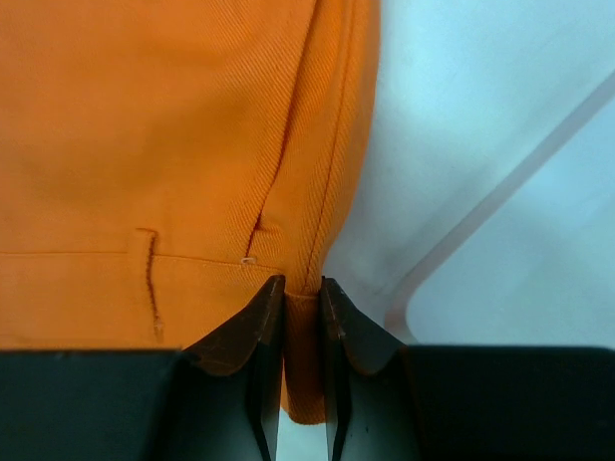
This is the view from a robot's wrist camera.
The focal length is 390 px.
1. how far away is the spot at (573, 217) from the camera in this shot
(in millimetres) A rough figure will do. Number only.
164
2. Between the spot at (573, 217) and the spot at (338, 176), what's the distance in millimetres? A rough figure will do. Number only.
101
3. Please determine how far apart the spot at (204, 203) and the spot at (117, 228) are. (in millimetres) A rough figure will do. Number only.
46
4. How much distance separates the camera from the spot at (503, 14) in millimetres? A rough figure will do. Number only.
167
5. How far is it from the spot at (314, 439) over to the spot at (132, 77) in millimetres? A rough figure will do. Number only.
202
